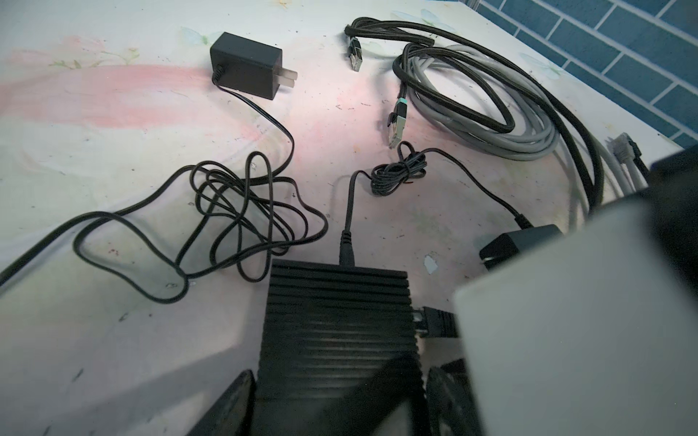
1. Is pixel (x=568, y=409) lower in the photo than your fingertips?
Yes.
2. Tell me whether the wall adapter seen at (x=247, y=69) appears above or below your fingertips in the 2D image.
In the 2D image, the wall adapter seen at (x=247, y=69) is above the fingertips.
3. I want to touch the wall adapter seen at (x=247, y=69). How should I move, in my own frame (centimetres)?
Shift 7.1 cm to the left, 11.3 cm up and 17.3 cm forward.
